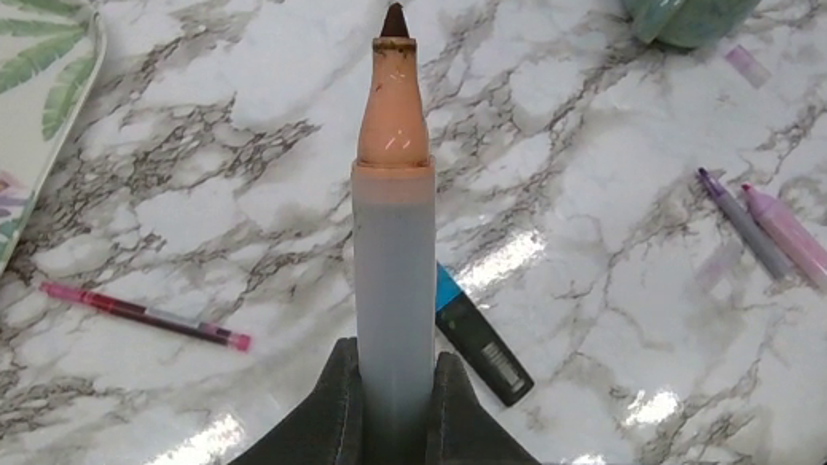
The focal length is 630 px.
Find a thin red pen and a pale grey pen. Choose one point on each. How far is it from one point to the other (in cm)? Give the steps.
Thin red pen: at (150, 317), depth ≈ 34.6 cm
Pale grey pen: at (773, 258), depth ≈ 45.9 cm
Gap across the image ≈ 41.0 cm
Depth gap = 45.9 − 34.6 = 11.3 cm
Distance = √(gap across the image² + depth gap²) = √(41.0² + 11.3²) = 42.5 cm
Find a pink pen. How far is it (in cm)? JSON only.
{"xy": [773, 215], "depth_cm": 46.3}
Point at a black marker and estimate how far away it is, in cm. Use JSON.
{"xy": [461, 322], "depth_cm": 37.8}
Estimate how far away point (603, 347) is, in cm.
41.3
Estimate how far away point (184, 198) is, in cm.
37.6
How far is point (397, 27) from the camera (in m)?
0.101
